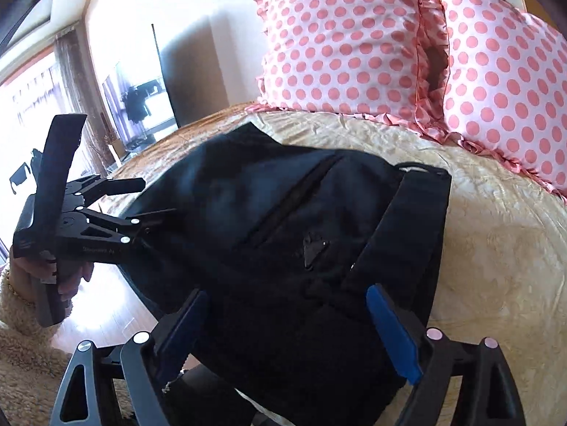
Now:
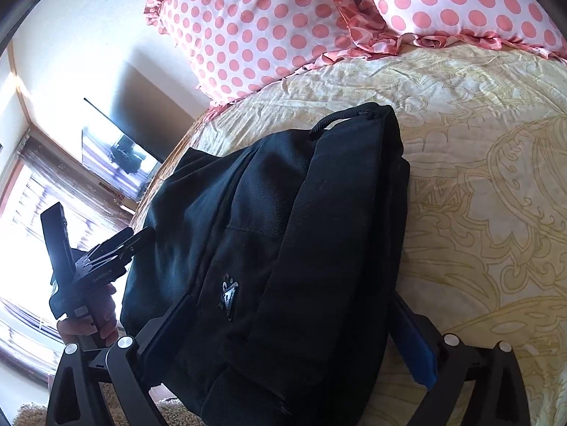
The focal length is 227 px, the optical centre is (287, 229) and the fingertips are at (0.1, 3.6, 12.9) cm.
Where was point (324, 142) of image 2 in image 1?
[409, 177]
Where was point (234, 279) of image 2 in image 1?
[323, 238]
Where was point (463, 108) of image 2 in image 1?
[479, 200]
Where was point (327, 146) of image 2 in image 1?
[412, 180]
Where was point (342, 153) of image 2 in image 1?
[423, 190]
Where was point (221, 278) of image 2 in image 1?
[303, 233]
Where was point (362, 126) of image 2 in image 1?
[435, 180]
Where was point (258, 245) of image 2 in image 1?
[352, 220]
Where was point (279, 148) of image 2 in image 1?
[371, 164]
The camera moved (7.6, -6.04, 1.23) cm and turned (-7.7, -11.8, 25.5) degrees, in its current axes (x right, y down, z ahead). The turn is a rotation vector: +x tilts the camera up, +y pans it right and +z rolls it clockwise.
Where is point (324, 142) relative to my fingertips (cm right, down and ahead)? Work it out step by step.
In image 1: (409, 177)
Lens distortion: too large to triangulate
Depth by eye ≈ 12.4 cm
Right of the camera ≈ 2.2 cm
Down from the camera ≈ -5.0 cm
From the fingertips = (right, down, depth) - fingertips = (2.2, -5.0, 12.4) - (0.1, 3.6, 12.9) = (2.1, -8.6, -0.5) cm
Would the fingertips close on that exact spot? no
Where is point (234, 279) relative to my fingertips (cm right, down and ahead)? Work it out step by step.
In image 1: (323, 238)
Lens distortion: small
With the camera's turn undone = (323, 238) rotated by (7.7, 11.8, -25.5) degrees = (366, 180)
Parallax in x = 366 - 234 = 132 px
Pixels from centre = 366 - 287 = 79 px
Depth = (focal length * move right - pixels from centre * move ahead) / parallax = (227 * 7.6 - 79 * 1.23) / 132 = (1725.2 - 97.17) / 132 = 1628.03 / 132 = 12.3 cm
Right of the camera ≈ -3.0 cm
Down from the camera ≈ 2.8 cm
From the fingertips = (right, down, depth) - fingertips = (-3.0, 2.8, 12.3) - (0.1, 3.6, 12.9) = (-3.1, -0.8, -0.6) cm
Would the fingertips close on that exact spot? maybe
